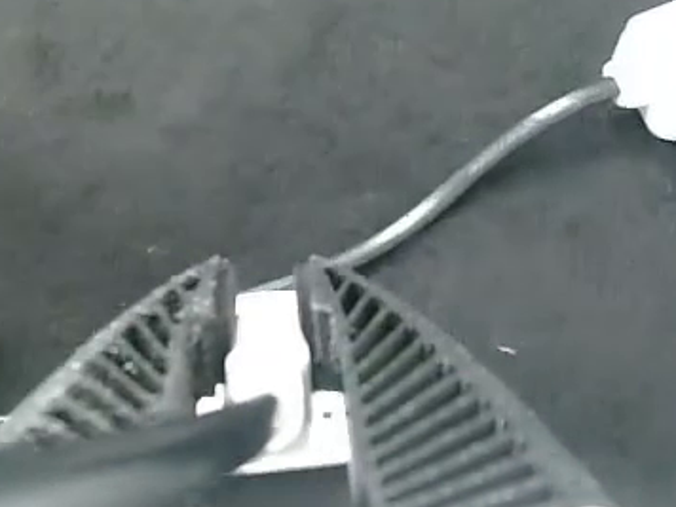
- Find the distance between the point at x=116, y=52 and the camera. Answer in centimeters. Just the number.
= 22.7
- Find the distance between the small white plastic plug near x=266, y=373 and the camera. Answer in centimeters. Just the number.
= 12.2
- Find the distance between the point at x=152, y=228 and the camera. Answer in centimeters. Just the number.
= 20.8
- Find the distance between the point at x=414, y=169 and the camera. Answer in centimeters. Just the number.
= 21.1
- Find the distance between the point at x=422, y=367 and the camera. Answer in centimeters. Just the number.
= 10.8
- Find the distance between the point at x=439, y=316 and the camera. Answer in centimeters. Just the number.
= 19.7
